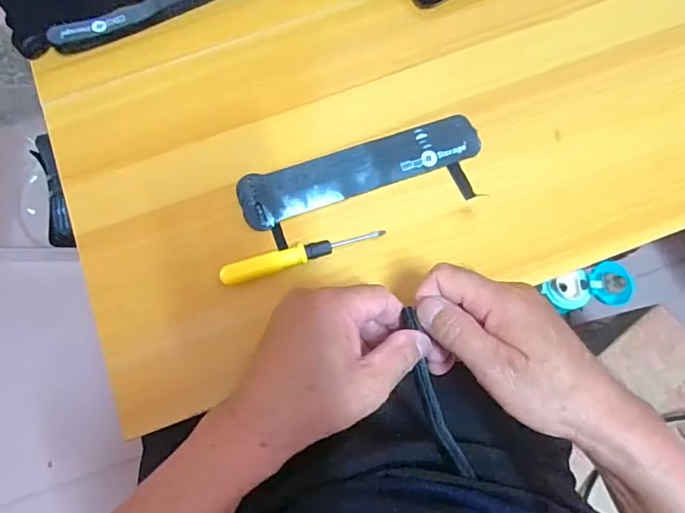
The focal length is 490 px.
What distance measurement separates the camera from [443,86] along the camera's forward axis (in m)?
0.429

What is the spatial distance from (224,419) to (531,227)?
280 mm

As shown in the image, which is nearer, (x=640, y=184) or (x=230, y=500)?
(x=230, y=500)

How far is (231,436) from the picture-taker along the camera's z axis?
0.872 ft

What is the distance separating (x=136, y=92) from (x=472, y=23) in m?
0.305

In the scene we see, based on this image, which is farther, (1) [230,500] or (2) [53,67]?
(2) [53,67]

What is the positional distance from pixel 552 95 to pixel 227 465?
15.25 inches

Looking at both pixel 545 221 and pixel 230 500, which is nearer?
pixel 230 500

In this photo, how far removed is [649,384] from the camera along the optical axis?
25.22 inches

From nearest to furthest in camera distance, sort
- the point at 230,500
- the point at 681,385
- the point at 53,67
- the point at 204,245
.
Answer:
the point at 230,500
the point at 204,245
the point at 53,67
the point at 681,385

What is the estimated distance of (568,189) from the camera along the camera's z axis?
41.9cm

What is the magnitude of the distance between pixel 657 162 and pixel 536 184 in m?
0.103

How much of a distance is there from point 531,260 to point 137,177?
0.321 meters

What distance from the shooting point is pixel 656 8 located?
18.22 inches

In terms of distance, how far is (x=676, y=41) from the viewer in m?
0.454

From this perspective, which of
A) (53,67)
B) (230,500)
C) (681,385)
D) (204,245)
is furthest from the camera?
(681,385)

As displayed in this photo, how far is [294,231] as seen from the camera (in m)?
0.394

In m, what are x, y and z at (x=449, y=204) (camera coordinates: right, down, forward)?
(0.085, -0.042, 0.408)

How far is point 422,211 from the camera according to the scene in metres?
0.405

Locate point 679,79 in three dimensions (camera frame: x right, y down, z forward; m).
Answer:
(0.285, -0.151, 0.445)

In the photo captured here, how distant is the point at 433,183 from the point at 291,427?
0.768 feet

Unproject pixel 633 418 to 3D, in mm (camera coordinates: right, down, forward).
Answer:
(154, 86, 277)

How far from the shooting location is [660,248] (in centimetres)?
93.2
